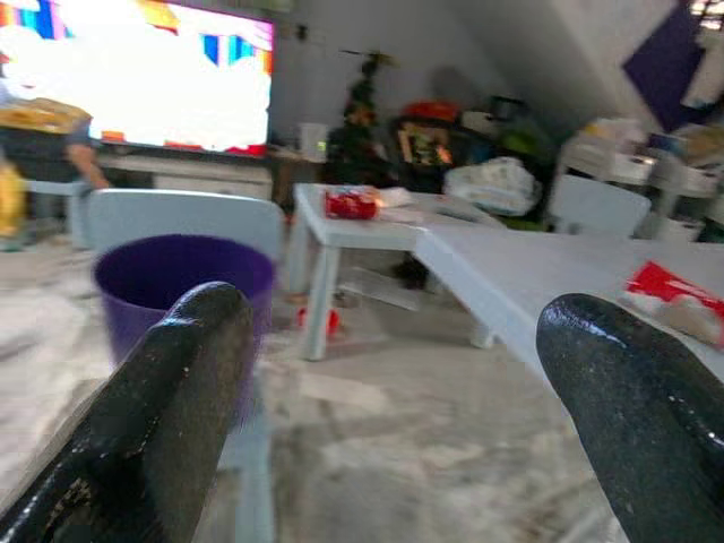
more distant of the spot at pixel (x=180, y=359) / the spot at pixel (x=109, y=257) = The spot at pixel (x=109, y=257)
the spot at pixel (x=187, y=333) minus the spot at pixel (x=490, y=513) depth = -99.1 centimetres
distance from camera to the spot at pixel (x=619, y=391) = 7.5 centimetres
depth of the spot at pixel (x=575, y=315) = 9.1 centimetres
